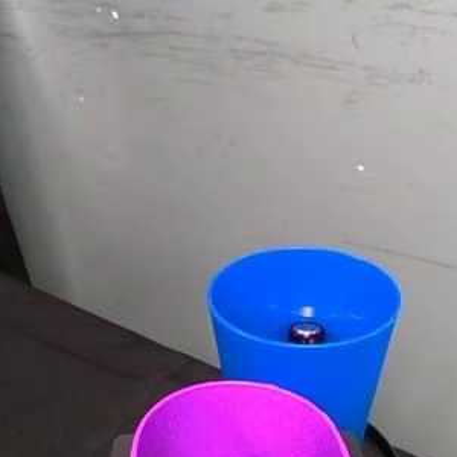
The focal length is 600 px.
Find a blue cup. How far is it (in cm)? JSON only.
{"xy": [265, 293], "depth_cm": 22.5}
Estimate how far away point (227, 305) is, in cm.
21.6
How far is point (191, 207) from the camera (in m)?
0.796
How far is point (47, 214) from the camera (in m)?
1.009
